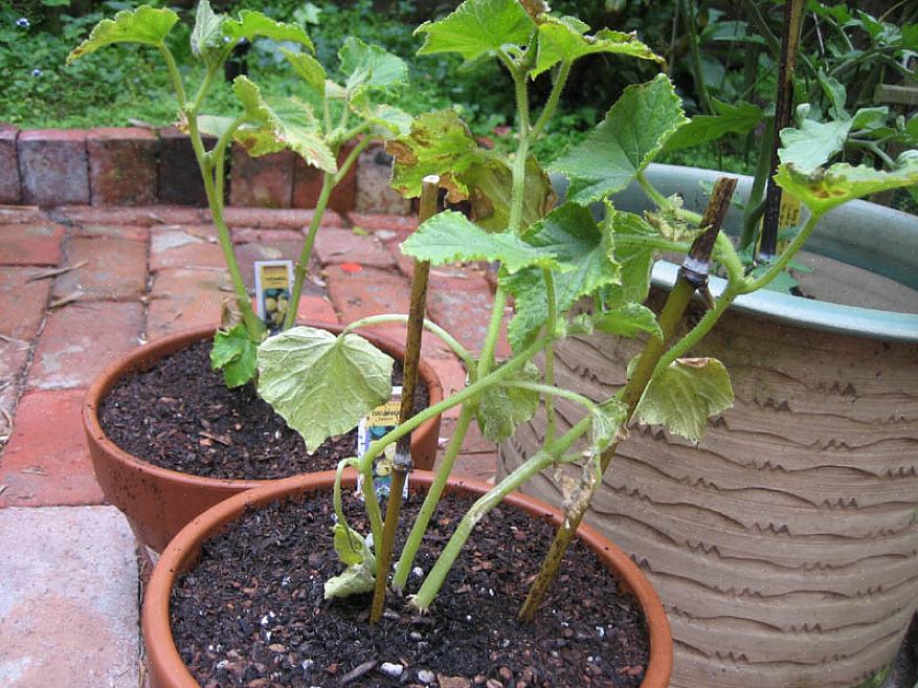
Roughly how far is the plastic plant tag at column 375, row 433 from the wooden garden stake at column 407, row 404 in the actual scene? -> 14.6 centimeters
what is distance between the spot at pixel column 605, row 153 and the terracotta pot at column 180, row 489 -> 45.7 centimeters
More than 120 centimeters between the camera and the red brick at column 132, row 215? -> yes
Judging by depth only, is the wooden garden stake at column 407, row 404 nearer to the viewer than the terracotta pot at column 180, row 489? -> yes
For this image, is the camera closer to the spot at pixel column 605, row 153 or not, when compared with the plastic plant tag at column 375, row 433? -> yes
Of the spot at pixel column 0, row 76 and the spot at pixel column 606, row 174, which sits deeper in the scene? -> the spot at pixel column 0, row 76
How far is the spot at pixel column 186, row 231 from me, looking through this camera? -> 202.3 centimeters
